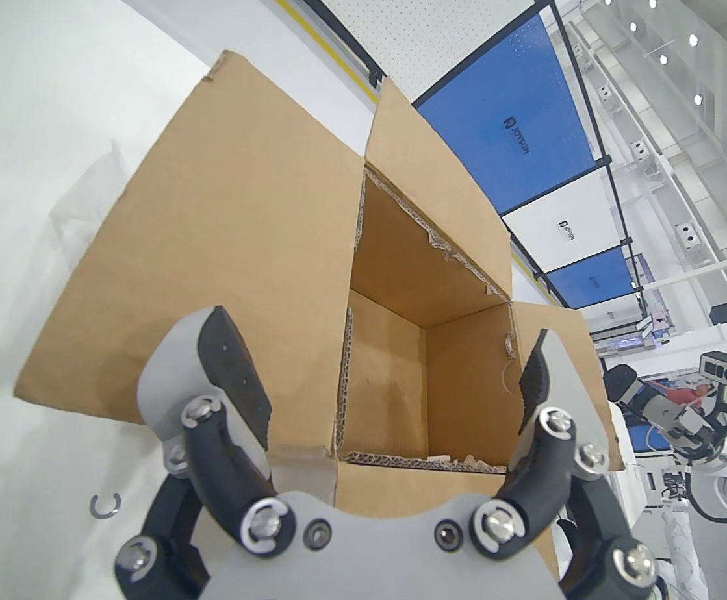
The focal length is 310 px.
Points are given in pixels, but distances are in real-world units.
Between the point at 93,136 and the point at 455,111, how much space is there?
255.0 centimetres

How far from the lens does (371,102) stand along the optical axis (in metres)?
2.123

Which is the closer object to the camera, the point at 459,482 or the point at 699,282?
the point at 459,482

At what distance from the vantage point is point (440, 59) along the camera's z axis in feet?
6.608

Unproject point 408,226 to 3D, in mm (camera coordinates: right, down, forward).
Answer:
(47, -76, 320)

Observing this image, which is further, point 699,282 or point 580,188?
point 699,282

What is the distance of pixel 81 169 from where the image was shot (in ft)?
0.864

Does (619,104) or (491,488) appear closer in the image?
(491,488)

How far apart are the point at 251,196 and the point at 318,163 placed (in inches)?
2.55

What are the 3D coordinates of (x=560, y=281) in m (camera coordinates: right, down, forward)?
(2.571, -0.247, 3.885)

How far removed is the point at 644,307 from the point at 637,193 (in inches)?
84.56

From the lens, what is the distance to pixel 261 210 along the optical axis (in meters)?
0.182

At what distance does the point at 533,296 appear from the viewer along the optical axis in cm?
358.0

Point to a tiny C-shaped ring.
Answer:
(104, 504)

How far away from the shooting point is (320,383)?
169mm

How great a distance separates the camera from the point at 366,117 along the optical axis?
2021 millimetres

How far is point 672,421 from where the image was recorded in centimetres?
35.7

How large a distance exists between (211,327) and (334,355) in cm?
9.0
